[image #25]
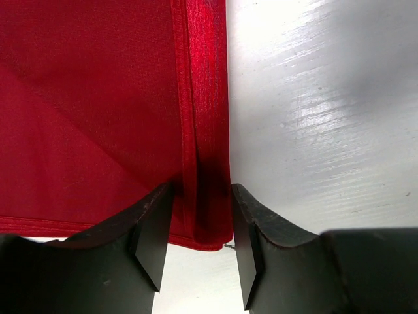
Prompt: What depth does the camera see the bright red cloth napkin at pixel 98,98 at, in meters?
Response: 0.149m

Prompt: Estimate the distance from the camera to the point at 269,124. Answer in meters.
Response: 0.146m

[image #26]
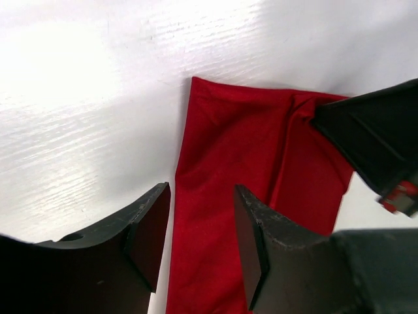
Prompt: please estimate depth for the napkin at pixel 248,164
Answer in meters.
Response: 0.202m

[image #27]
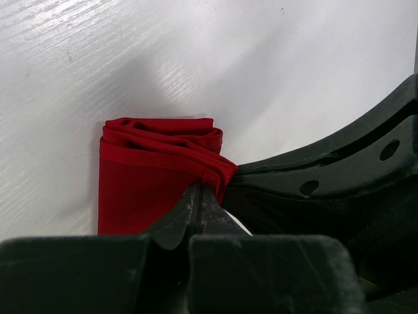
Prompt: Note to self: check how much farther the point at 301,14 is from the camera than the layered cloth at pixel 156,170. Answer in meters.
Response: 0.078m

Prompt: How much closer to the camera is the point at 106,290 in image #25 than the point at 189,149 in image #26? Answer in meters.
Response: 0.121m

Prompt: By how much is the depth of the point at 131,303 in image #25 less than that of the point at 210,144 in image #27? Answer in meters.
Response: 0.083m

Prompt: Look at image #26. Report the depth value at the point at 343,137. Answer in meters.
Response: 0.173m

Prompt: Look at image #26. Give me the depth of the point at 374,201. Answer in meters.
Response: 0.261m

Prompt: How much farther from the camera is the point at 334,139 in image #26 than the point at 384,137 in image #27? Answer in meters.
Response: 0.096m

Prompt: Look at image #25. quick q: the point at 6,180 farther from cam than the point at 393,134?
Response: yes

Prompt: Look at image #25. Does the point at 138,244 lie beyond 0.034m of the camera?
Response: yes

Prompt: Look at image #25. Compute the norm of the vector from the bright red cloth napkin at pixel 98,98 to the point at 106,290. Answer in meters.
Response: 0.118m

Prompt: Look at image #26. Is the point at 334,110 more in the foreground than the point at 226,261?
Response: yes

